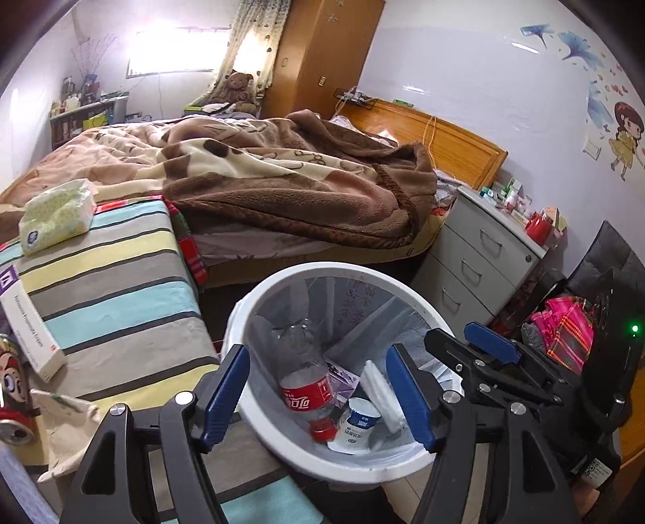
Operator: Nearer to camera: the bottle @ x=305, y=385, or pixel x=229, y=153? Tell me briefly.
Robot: Closer: the bottle @ x=305, y=385
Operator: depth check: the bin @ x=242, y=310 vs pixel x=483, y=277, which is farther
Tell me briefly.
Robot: Probably pixel x=483, y=277.
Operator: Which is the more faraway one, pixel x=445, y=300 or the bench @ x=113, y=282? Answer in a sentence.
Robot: Pixel x=445, y=300 lies farther out.
